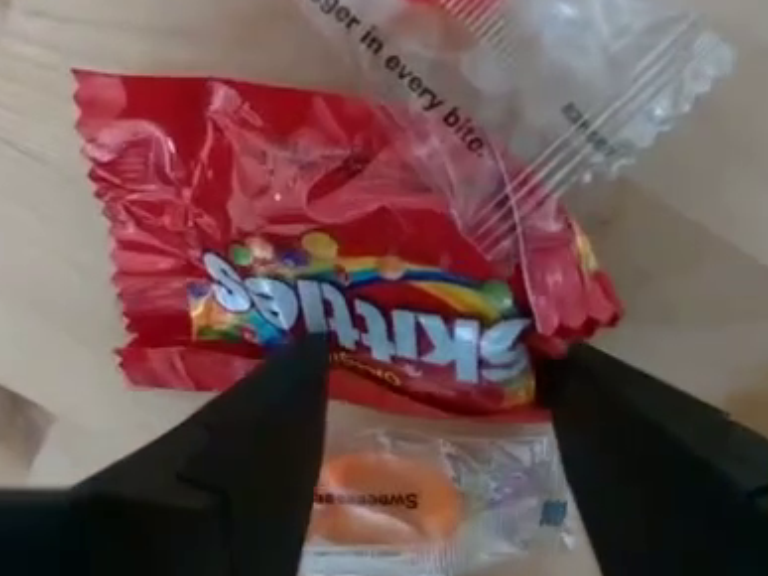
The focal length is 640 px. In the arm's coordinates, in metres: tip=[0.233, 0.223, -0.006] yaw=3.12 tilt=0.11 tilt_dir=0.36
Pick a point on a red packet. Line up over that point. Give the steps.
Red packet: at (336, 281)
Going straight down, the gripper lands at: (440, 355)
Error right in the picture ~ -0.015 m
Error up in the picture ~ 0.019 m
Picture right, in the arm's axes = (cos(yaw), sin(yaw)) = (cos(3.12), sin(3.12)) = (-1.000, 0.022)
Picture up, in the arm's axes = (-sin(yaw), cos(yaw)) = (-0.022, -1.000)
Move = error right * picture right + error up * picture up = -0.015 * (-1.000, 0.022) + 0.019 * (-0.022, -1.000) = (0.015, -0.019) m
Target = tip + move = (0.233, 0.223) + (0.015, -0.019) = (0.248, 0.204) m
Distance to move = sqrt(0.015**2 + (-0.019)**2) = 0.024 m
Lined up before moving (within 0.02 m)? 0.024 >= 0.02, so no
